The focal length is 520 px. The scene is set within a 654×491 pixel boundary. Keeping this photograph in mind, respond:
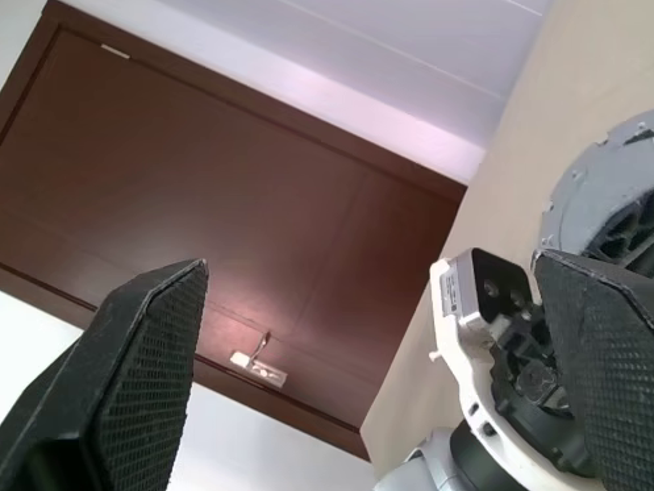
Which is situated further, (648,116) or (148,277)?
(648,116)

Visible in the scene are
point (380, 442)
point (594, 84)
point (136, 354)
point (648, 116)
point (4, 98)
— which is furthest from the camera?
point (4, 98)

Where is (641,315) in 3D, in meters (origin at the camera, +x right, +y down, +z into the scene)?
(0.043, 0.010, 0.072)

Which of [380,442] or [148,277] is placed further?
[380,442]

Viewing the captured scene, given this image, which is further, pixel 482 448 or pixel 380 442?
pixel 380 442

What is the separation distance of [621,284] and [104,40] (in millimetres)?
1594

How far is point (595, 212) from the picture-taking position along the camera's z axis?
0.164 meters

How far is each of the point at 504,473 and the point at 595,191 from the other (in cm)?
10.2

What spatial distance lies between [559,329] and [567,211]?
10.4 centimetres

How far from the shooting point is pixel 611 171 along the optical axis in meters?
0.165

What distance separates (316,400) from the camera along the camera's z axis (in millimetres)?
1310

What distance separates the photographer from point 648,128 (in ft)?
0.526

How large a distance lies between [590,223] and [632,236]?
0.014m

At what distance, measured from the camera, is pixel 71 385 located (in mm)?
63

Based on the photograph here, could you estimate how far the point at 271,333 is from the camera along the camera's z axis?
4.348ft

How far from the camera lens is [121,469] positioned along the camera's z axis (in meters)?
0.065

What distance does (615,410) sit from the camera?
0.253ft

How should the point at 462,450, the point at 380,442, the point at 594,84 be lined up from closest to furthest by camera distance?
the point at 462,450
the point at 594,84
the point at 380,442

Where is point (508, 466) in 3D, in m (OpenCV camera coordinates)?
(0.061, 0.074, 0.178)

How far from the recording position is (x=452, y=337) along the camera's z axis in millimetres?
229

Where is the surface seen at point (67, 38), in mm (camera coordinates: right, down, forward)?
(-713, -568, 1411)

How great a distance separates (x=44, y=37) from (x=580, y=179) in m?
1.596

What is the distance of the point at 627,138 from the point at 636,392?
0.122 meters
